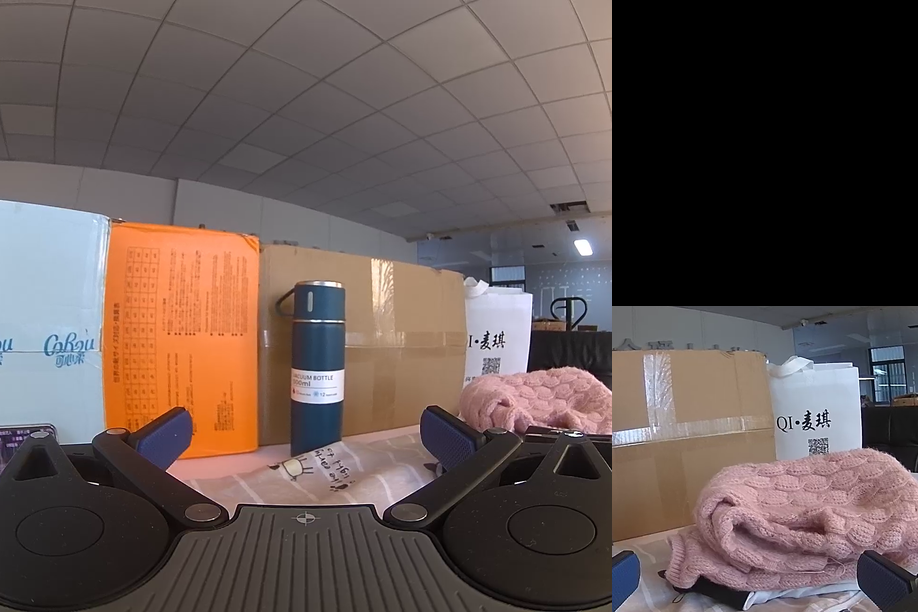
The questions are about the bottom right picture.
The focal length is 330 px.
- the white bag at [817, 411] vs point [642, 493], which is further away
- Looks like the white bag at [817, 411].
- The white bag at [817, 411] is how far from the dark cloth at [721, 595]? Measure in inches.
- The distance is about 19.7 in.
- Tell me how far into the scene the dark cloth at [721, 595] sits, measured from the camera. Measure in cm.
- Roughly 26.6 cm.
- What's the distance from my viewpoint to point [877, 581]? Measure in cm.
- It's about 10.6 cm away.
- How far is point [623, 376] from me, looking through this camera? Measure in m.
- 0.454 m or so.
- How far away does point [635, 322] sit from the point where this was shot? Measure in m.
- Close to 4.033 m.
